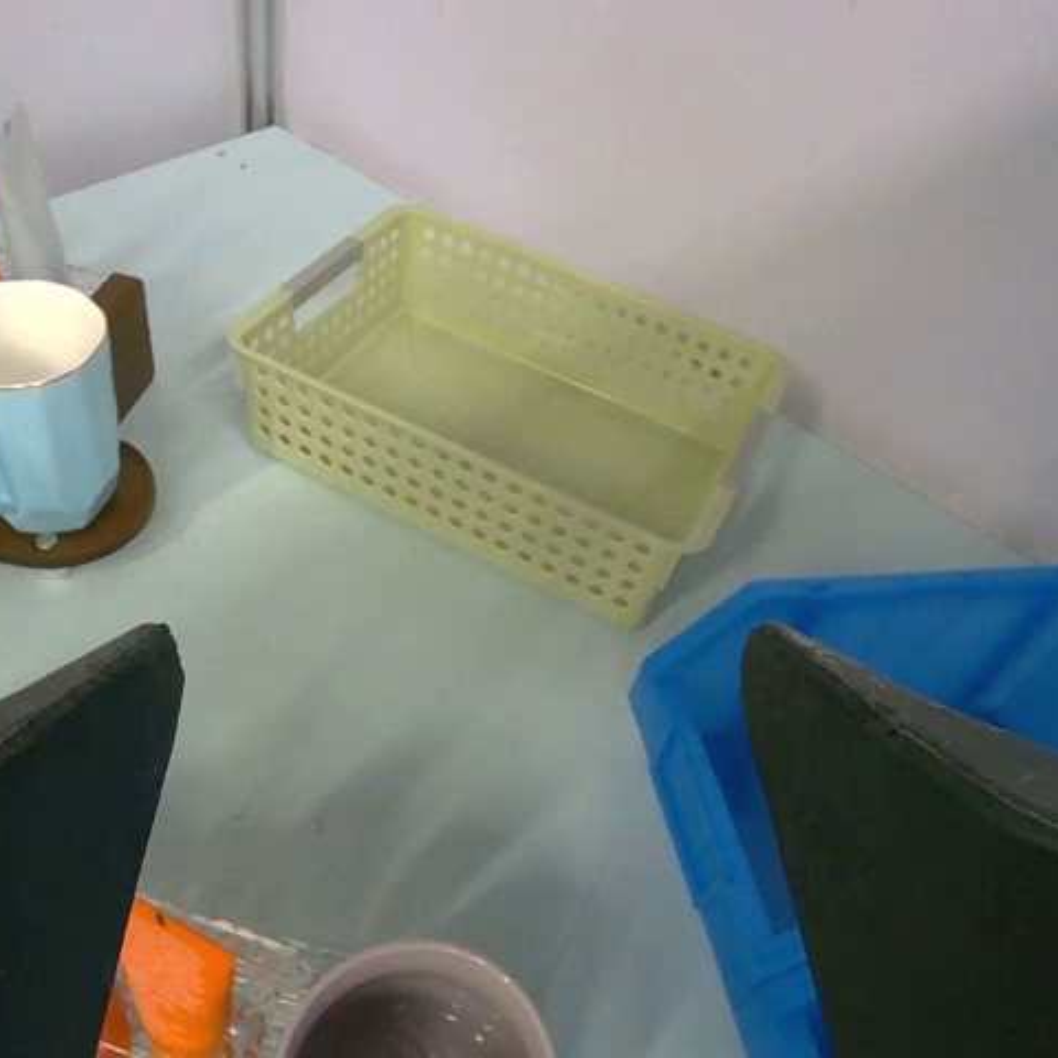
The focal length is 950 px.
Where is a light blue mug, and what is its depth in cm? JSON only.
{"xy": [14, 336], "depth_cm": 46.4}
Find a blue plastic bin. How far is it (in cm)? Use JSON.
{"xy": [1039, 644], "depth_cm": 49.2}
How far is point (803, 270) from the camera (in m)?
0.661
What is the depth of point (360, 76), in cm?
83.7
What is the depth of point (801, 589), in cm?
42.6
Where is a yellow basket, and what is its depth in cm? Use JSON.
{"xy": [538, 413], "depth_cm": 65.4}
